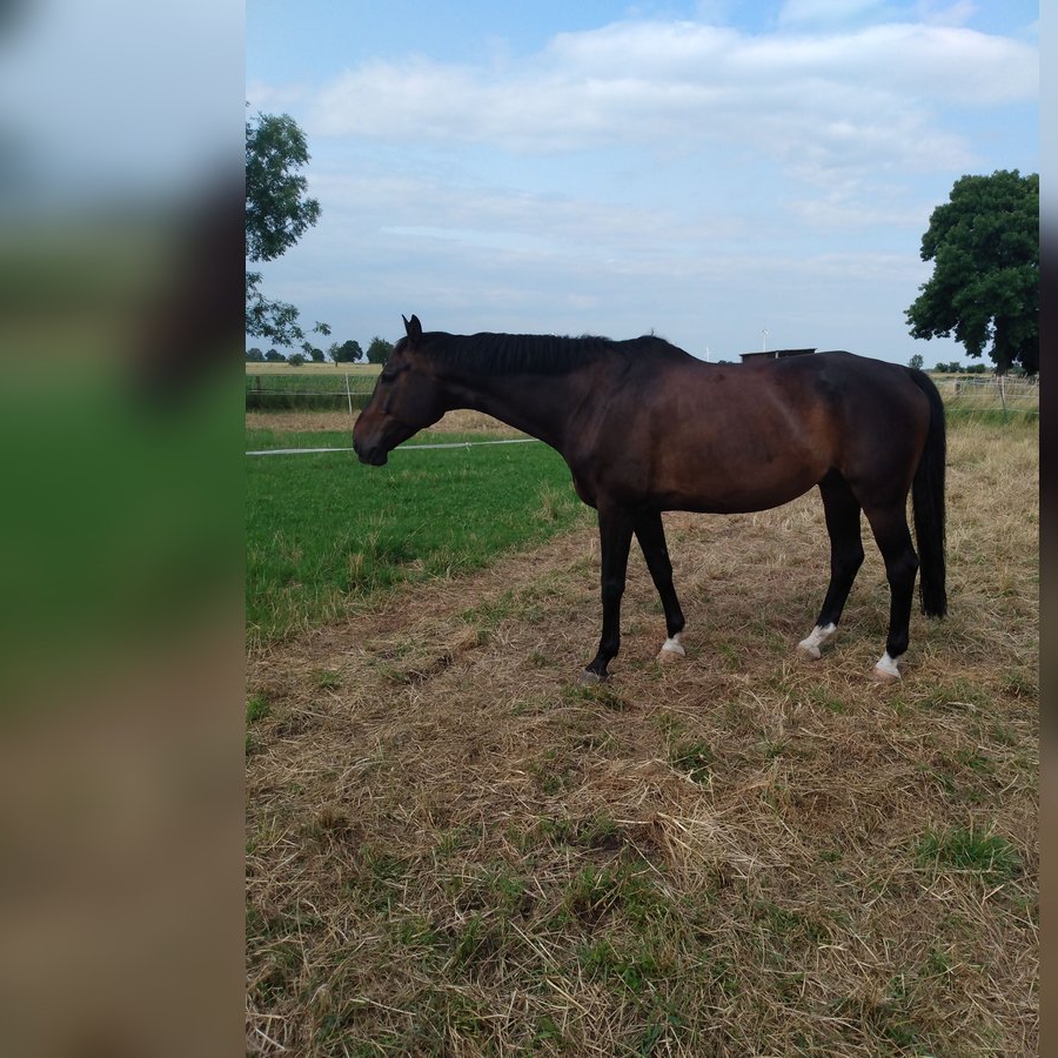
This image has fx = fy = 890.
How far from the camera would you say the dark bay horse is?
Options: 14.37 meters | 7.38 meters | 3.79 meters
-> 3.79 meters
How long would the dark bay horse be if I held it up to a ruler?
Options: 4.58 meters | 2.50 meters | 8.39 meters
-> 2.50 meters
